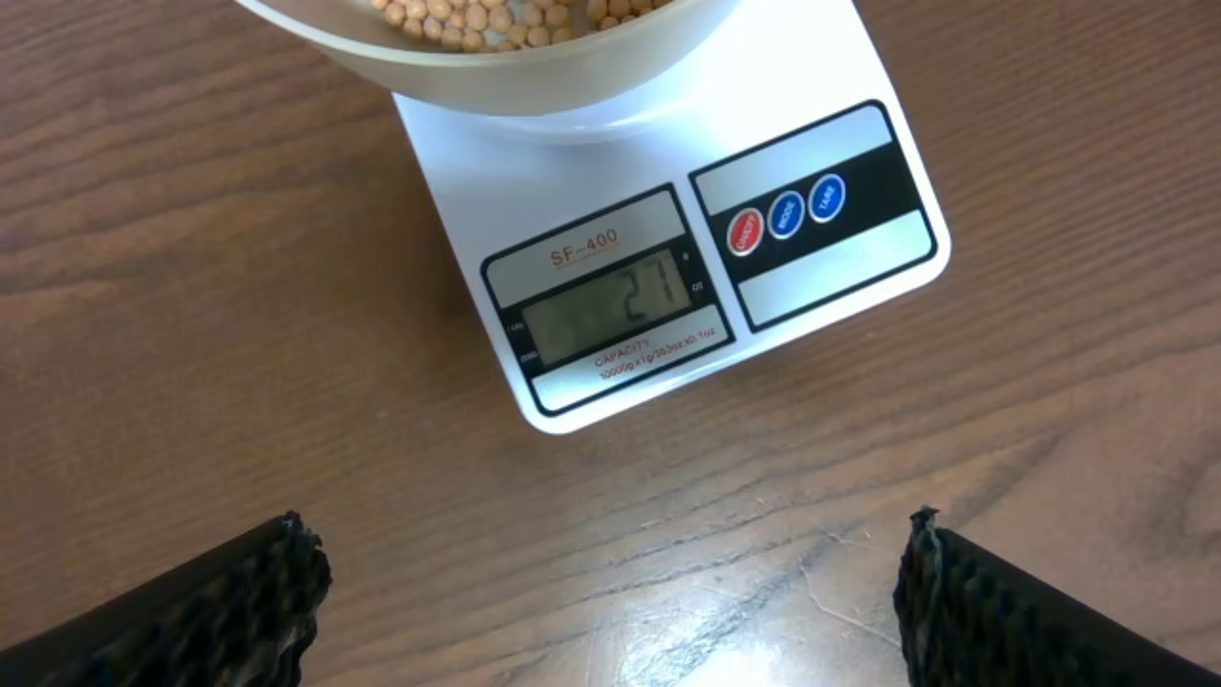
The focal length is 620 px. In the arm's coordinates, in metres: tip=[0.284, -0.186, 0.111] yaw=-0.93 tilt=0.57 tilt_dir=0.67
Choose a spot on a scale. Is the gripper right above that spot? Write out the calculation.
Scale: at (689, 218)
Where the gripper would land: (618, 480)
Gap right in the picture ≈ 0.022 m
Gap up in the picture ≈ 0.085 m
Picture right, in the arm's axes = (cos(yaw), sin(yaw)) = (cos(-0.93), sin(-0.93)) = (0.598, -0.802)
Picture up, in the arm's axes = (-sin(yaw), cos(yaw)) = (0.802, 0.598)
Move = gap right * picture right + gap up * picture up = 0.022 * (0.598, -0.802) + 0.085 * (0.802, 0.598) = (0.081, 0.033) m
Goal = tip + move = (0.284, -0.186) + (0.081, 0.033) = (0.365, -0.153) m
Distance to move = sqrt(0.081^2 + 0.033^2) = 0.087 m
Lined up (within 0.02 m)? 0.087 >= 0.02, so no
